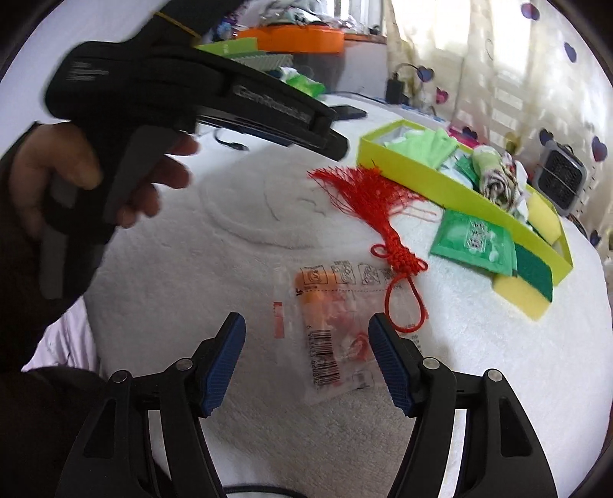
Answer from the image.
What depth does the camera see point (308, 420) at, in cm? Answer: About 9.9 centimeters.
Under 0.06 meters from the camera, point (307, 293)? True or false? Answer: False.
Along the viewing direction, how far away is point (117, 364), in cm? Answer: The depth is 10.8 centimeters.
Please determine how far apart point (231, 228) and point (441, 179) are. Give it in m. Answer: It comes to 0.197 meters.
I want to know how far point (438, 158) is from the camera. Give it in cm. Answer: Looks like 22.2 centimeters.
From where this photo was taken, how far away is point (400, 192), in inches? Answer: Estimated at 8.6 inches.
